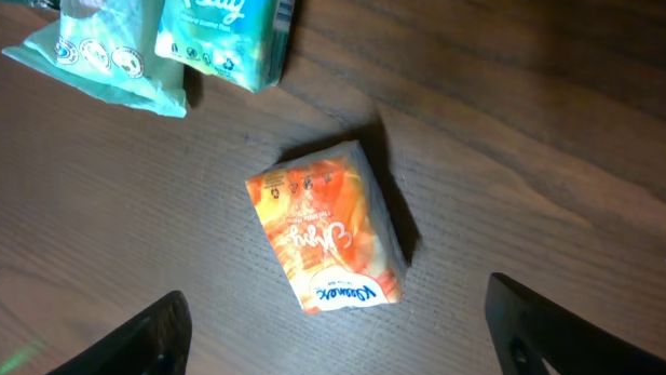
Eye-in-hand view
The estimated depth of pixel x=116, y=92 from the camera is 16.5cm.
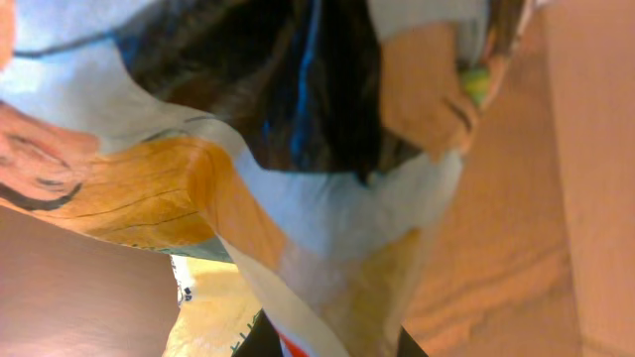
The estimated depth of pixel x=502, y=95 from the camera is 37.5cm.
